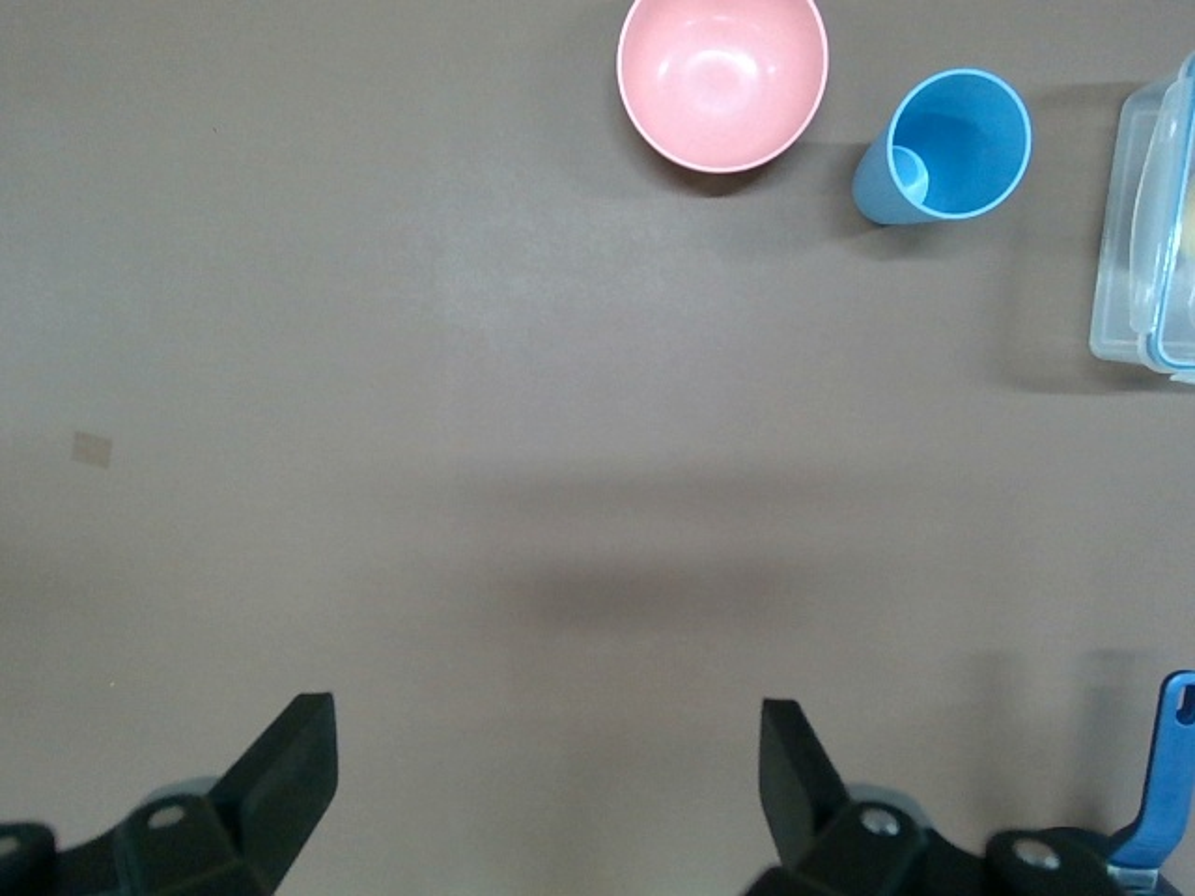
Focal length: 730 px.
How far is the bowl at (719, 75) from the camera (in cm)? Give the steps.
Actual size: about 13.3 cm
Edge pixels: (620, 86), (824, 86)
Size in pixels = 824 - 620 = 204 px
Depth = focal length * actual size / size in pixels = 730 * 13.3 / 204 = 47.6 cm
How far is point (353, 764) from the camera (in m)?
0.59
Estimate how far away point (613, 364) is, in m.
0.54
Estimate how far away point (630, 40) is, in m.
0.47
